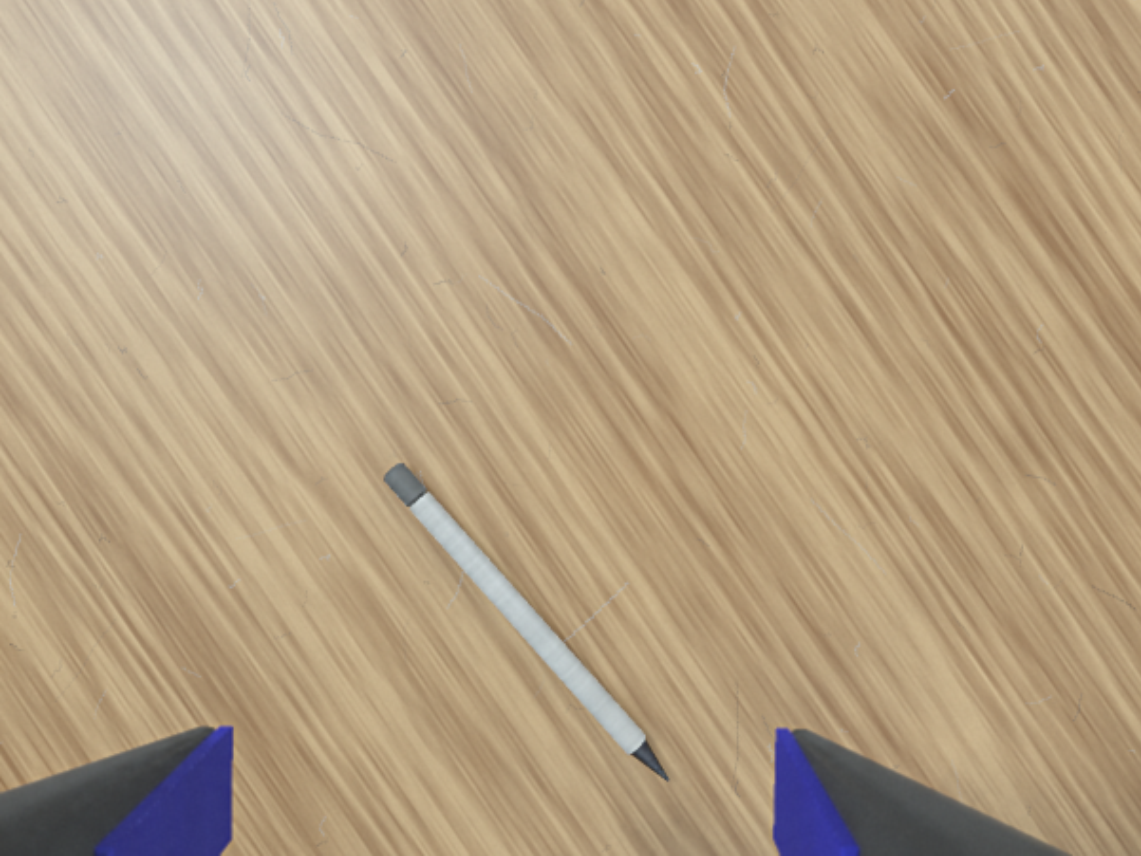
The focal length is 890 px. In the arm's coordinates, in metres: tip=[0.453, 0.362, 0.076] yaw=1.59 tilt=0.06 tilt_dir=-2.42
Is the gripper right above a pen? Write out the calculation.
Pen: pixel (521, 615)
Going straight down, the gripper lands at: (556, 605)
Gap right in the picture ≈ -0.009 m
Gap up in the picture ≈ -0.002 m
Picture right, in the arm's axes = (cos(yaw), sin(yaw)) = (cos(1.59), sin(1.59)) = (-0.019, 1.000)
Picture up, in the arm's axes = (-sin(yaw), cos(yaw)) = (-1.000, -0.019)
Move = gap right × picture right + gap up × picture up = -0.009 × (-0.019, 1.000) + (-0.002) × (-1.000, -0.019) = (0.002, -0.009) m
Target = tip + move = (0.453, 0.362) + (0.002, -0.009) = (0.455, 0.353) m
Distance to move = √(0.002² + (-0.009)²) = 0.009 m
Lined up (within 0.02 m)? 0.009 < 0.02, so yes
